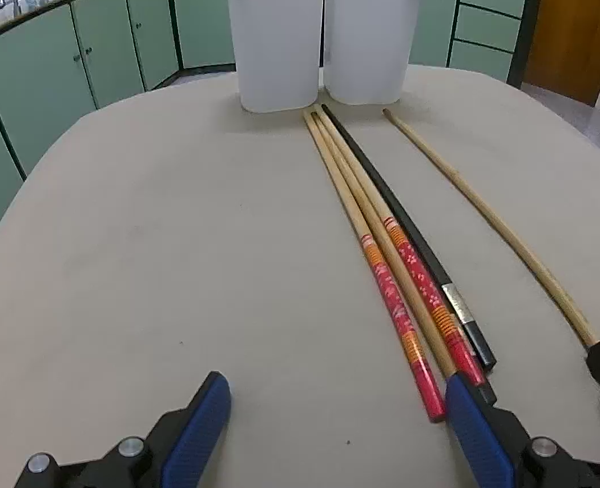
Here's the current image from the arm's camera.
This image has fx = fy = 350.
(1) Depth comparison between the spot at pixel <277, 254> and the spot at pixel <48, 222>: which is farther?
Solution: spot at pixel <48, 222>
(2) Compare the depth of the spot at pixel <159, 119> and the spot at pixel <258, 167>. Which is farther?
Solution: spot at pixel <159, 119>
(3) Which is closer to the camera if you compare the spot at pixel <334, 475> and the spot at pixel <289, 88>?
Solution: spot at pixel <334, 475>
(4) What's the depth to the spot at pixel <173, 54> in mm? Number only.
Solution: 1945
